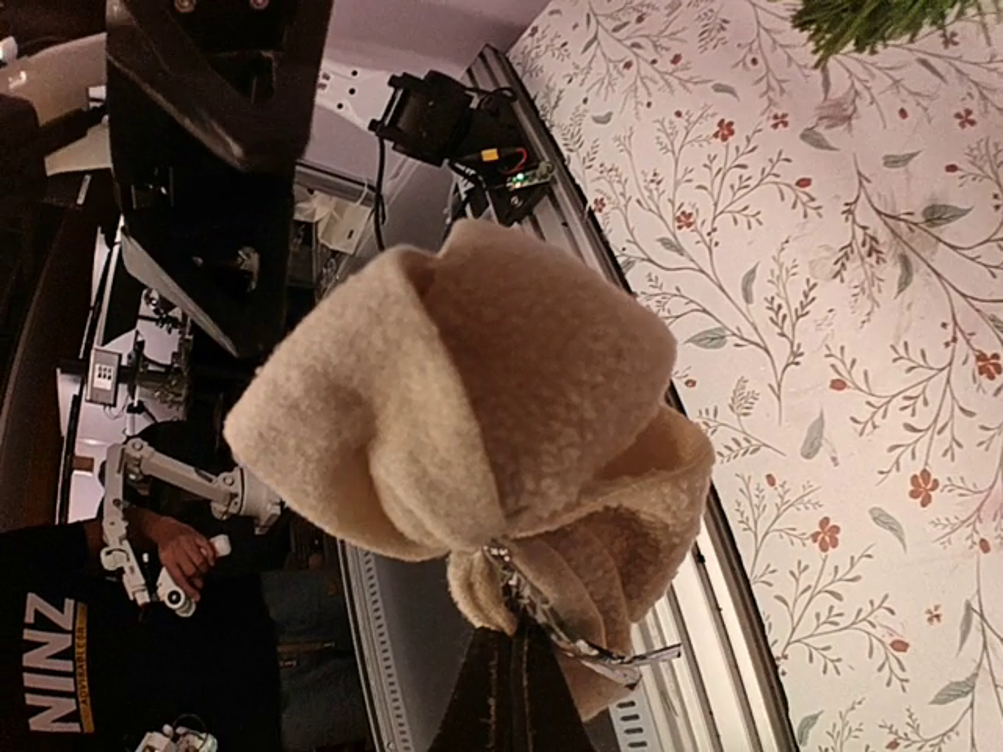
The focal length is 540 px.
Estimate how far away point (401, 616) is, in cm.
58.9
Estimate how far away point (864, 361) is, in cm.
25.6
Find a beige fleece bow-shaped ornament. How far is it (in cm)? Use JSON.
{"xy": [467, 400], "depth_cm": 7.3}
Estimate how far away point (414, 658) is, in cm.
55.9
